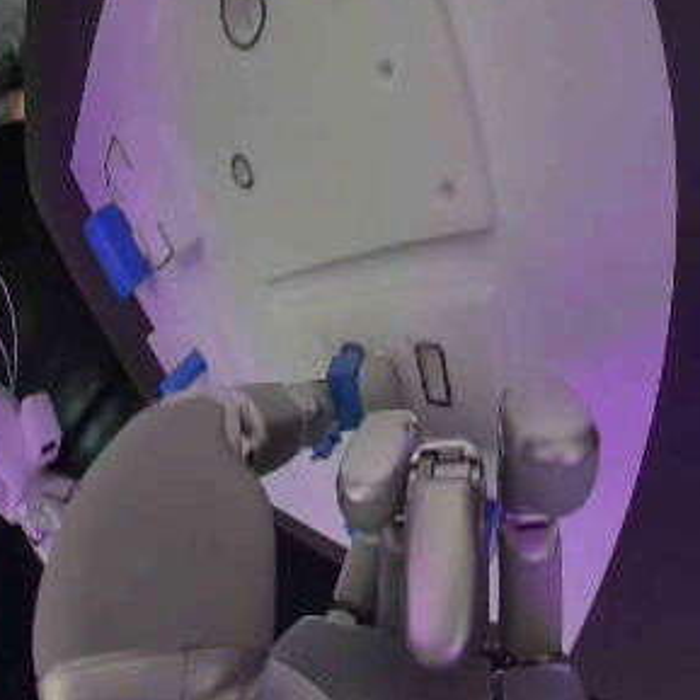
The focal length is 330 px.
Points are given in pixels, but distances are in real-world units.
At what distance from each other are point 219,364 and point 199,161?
0.131 meters

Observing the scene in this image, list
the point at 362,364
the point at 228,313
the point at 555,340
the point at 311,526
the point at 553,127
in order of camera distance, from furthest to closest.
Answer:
the point at 311,526
the point at 228,313
the point at 362,364
the point at 555,340
the point at 553,127

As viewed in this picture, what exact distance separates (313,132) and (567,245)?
0.080 metres

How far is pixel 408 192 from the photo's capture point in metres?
0.095

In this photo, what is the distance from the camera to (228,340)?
0.212 m

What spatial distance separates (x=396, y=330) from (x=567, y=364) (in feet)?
0.199

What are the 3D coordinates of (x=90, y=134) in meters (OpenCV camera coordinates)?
(-0.189, -0.144, 0.189)

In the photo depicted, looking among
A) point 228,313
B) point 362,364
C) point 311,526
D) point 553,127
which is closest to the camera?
point 553,127

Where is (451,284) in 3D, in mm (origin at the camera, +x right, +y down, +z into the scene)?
(33, -18, 107)

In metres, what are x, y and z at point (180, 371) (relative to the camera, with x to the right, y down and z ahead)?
(-0.122, 0.009, 0.219)

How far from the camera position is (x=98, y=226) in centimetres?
20.0

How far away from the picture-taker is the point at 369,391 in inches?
4.91

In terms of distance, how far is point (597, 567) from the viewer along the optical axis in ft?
0.388

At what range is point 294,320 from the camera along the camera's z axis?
0.161 meters

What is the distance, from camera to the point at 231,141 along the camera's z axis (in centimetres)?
12.1

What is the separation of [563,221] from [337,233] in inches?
2.83

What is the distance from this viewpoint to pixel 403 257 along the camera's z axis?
11.5 cm

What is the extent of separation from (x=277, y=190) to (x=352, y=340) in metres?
0.057

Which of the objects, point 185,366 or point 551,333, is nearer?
point 551,333

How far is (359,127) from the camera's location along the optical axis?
0.093m

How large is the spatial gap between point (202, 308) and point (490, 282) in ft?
0.604

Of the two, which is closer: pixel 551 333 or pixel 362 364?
pixel 551 333
